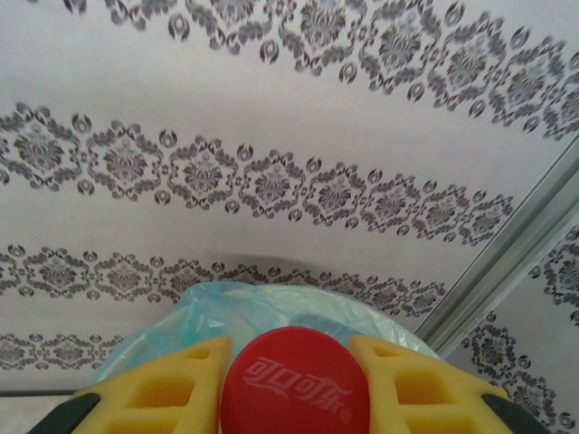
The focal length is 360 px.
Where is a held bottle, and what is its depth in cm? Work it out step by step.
Position in the image: (294, 384)
Edge pixels: (226, 380), (365, 380)
Size in the image = 365 − 226 = 139 px
True size ≈ 3.0 cm
Distance = focal length × true size / size in the image = 360 × 3.0 / 139 = 7.8 cm
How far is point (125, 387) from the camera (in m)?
0.067
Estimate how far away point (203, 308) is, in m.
0.242
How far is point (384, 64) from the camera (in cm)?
25.9
